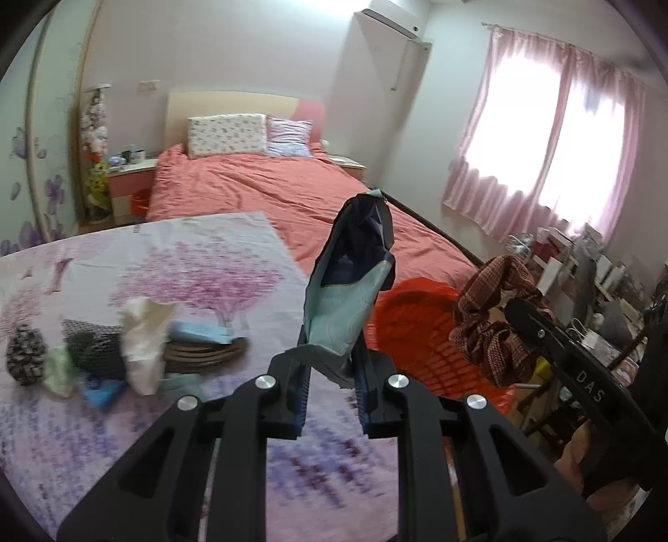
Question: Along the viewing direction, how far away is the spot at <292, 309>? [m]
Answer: Around 0.330m.

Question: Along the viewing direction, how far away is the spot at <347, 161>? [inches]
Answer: Estimated at 100.2in.

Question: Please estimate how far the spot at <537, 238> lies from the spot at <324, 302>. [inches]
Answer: That's roughly 80.9in.

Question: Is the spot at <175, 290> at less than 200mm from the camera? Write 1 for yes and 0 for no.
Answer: 0

